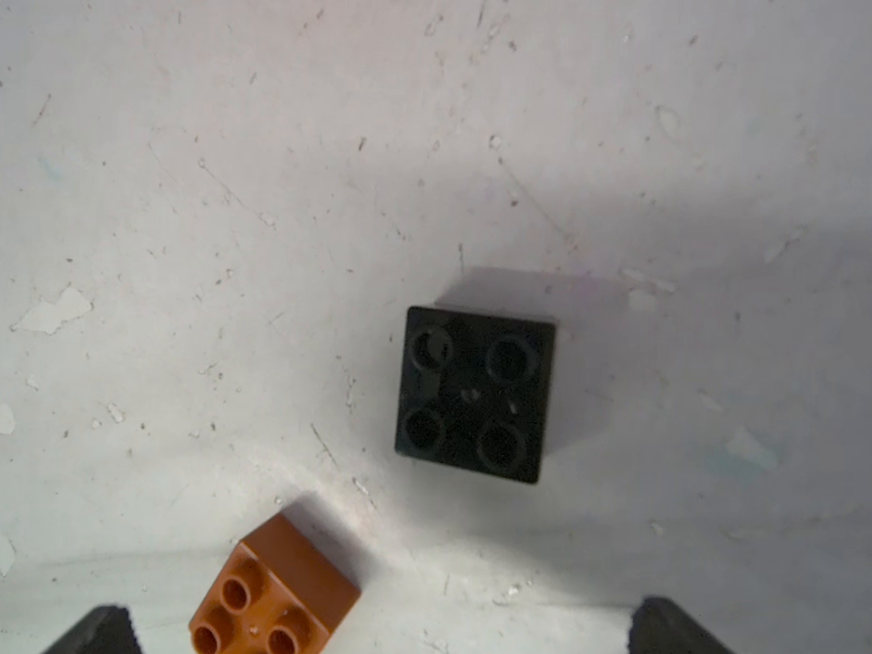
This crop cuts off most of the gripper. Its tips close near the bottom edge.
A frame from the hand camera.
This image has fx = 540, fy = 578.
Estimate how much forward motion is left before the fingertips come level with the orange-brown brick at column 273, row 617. About 28 millimeters.
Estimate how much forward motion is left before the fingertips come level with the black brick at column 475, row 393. About 32 millimeters.
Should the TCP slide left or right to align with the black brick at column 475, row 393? Right.
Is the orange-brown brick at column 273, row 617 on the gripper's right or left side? Left.
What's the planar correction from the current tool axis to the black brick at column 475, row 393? 20 millimeters to the right / 26 millimeters up.
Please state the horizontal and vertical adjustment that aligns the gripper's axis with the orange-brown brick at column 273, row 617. 26 millimeters to the left / 34 millimeters down.
